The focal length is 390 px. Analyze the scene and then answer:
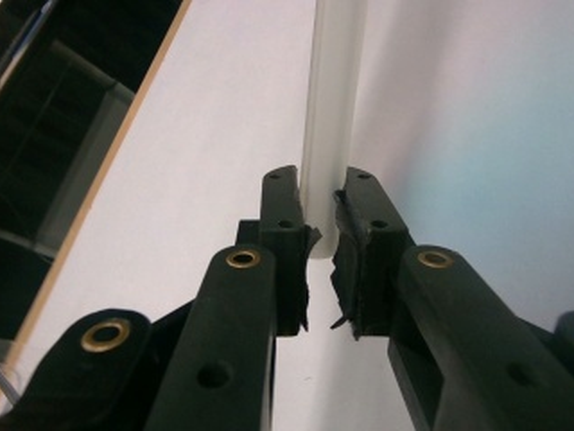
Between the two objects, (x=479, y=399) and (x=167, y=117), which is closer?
(x=479, y=399)

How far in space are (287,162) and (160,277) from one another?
119 millimetres

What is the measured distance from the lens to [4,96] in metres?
1.095

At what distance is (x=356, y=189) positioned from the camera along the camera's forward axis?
0.336ft

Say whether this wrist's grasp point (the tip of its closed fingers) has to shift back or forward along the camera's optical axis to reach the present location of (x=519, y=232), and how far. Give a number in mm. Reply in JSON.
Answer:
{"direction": "forward", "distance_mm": 21}

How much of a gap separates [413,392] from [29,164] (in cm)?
177.0

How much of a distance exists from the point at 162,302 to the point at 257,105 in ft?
0.503

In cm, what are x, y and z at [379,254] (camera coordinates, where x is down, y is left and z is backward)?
(0.8, -2.0, -8.2)

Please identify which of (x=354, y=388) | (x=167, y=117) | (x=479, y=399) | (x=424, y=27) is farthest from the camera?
(x=167, y=117)

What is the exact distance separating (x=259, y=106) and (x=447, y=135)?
0.152 metres

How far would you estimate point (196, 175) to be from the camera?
296 mm

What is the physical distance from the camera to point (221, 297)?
0.067 meters

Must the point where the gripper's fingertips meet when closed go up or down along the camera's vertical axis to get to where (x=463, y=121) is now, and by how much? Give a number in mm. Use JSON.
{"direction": "up", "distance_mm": 42}

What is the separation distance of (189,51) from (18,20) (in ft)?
4.716

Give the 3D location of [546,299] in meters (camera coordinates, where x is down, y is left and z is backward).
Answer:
(0.026, -0.080, -0.119)

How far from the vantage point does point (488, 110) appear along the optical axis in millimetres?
161

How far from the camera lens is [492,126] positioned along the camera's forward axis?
0.156 metres

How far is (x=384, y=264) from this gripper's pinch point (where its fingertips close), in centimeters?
3.1

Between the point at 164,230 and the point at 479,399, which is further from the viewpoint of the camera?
the point at 164,230

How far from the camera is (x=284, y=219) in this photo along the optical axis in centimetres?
8.7

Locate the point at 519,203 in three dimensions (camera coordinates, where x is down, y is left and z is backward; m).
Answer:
(-0.004, -0.082, -0.136)

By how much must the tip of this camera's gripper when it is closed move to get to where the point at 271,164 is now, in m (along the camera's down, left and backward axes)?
(-0.034, 0.020, -0.130)

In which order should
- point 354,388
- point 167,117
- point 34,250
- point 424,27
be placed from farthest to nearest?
point 34,250, point 167,117, point 424,27, point 354,388

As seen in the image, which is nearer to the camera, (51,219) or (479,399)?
(479,399)

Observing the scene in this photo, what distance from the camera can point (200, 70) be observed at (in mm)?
389

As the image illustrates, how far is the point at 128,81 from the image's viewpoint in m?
1.710
